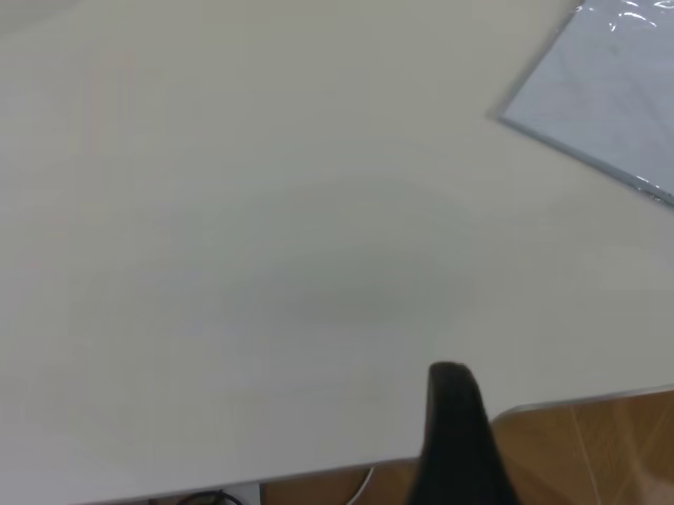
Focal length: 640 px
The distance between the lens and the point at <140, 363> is 0.479 meters.
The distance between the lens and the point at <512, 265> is 0.508 meters.
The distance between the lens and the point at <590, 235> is 0.518 meters.
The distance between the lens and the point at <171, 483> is 0.443 meters.
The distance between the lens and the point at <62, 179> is 0.549 meters.
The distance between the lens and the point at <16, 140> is 0.568 meters.
